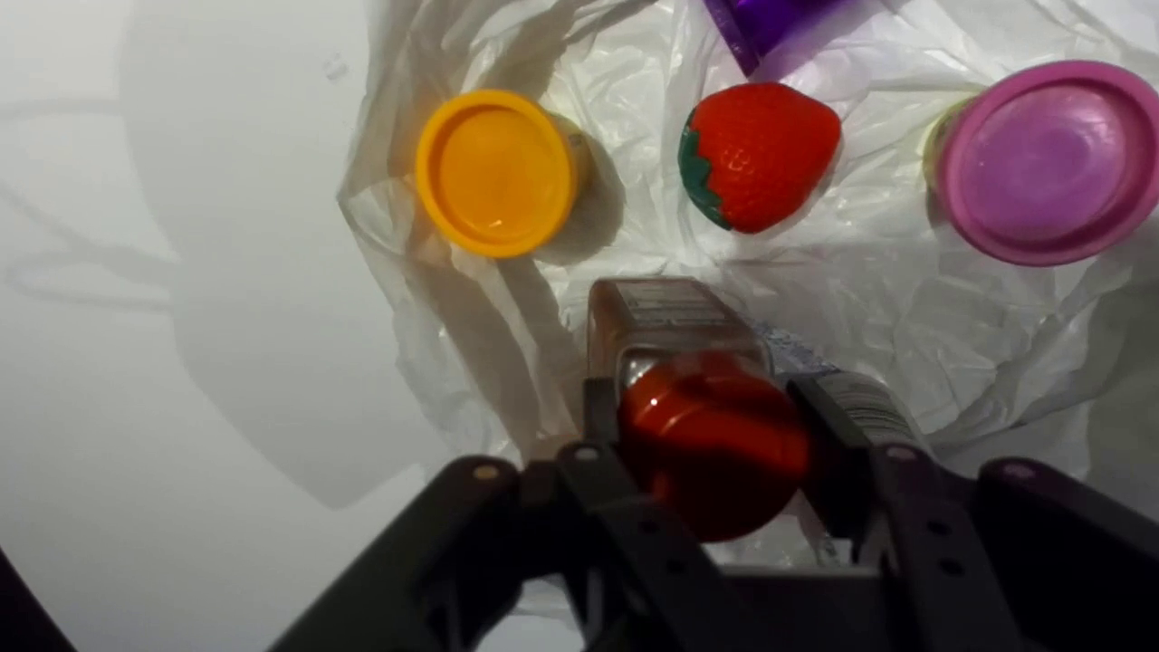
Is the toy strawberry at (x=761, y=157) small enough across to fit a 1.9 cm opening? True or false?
False

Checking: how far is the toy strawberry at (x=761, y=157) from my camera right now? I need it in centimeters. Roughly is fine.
Roughly 20 cm

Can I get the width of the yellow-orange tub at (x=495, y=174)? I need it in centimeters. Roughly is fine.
Roughly 5 cm

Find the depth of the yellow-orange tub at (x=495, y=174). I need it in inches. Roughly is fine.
Roughly 8 in

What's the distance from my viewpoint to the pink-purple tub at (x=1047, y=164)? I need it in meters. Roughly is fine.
Roughly 0.17 m

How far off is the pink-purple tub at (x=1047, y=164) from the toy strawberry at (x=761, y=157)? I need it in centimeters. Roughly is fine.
Roughly 7 cm

